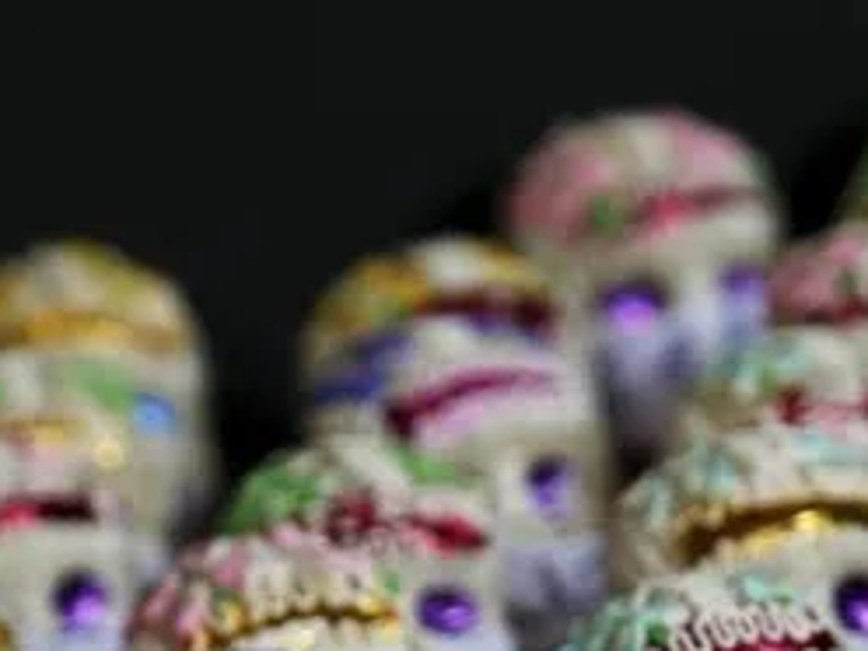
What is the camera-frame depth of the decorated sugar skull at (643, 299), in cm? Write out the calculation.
Edges: (527, 151), (674, 417)
Actual span parallel to the image plane: about 11.0 cm
Span in pixels = sqrt((674 - 527)^2 + (417 - 151)^2) = 304 px
Focal length: about 5690 px
Depth = focal length * actual span / span in pixels = 5690 * 11.0 / 304 = 205.9 cm
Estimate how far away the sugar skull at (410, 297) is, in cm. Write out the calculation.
Edges: (298, 342), (558, 295)
Actual span parallel to the image plane: about 9.3 cm
Span in pixels = sqrt((558 - 298)^2 + (342 - 295)^2) = 264 px
Depth = focal length * actual span / span in pixels = 5690 * 9.3 / 264 = 200.4 cm
